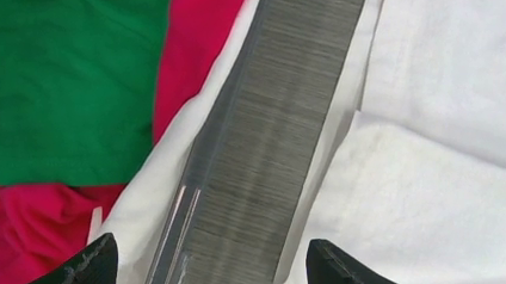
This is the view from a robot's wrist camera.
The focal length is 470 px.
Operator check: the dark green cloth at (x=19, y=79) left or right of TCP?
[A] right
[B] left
B
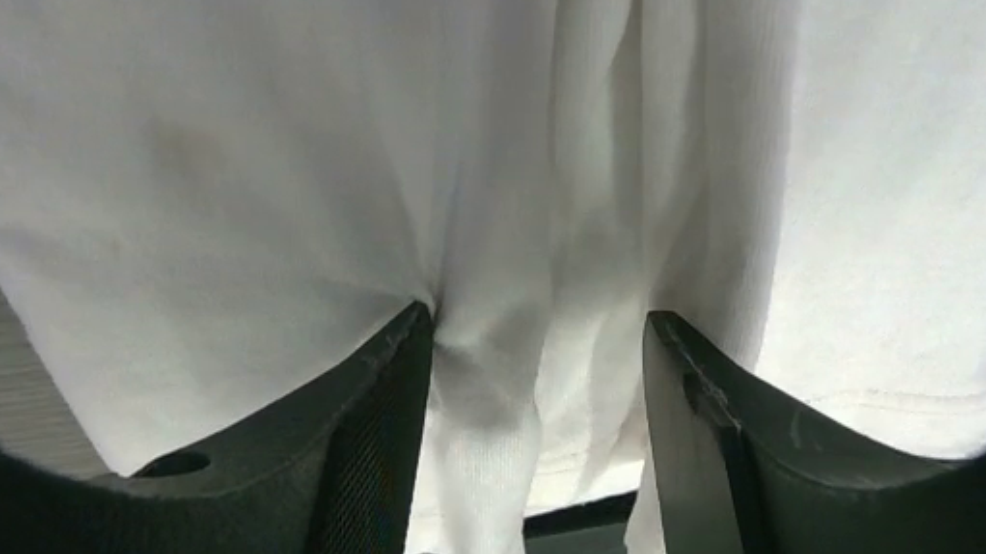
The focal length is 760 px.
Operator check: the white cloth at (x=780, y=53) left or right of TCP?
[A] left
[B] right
B
